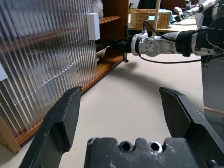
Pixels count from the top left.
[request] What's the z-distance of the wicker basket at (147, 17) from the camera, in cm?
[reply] Somewhere near 108.9 centimeters.
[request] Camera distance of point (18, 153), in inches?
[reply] That's 8.6 inches.
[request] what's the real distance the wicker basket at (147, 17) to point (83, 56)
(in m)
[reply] That's roughly 0.950 meters.
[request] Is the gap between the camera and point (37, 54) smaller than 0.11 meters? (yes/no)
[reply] no
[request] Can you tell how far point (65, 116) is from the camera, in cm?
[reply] It's 7.1 centimeters away.
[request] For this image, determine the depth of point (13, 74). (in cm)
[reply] 20.8 centimeters from the camera.
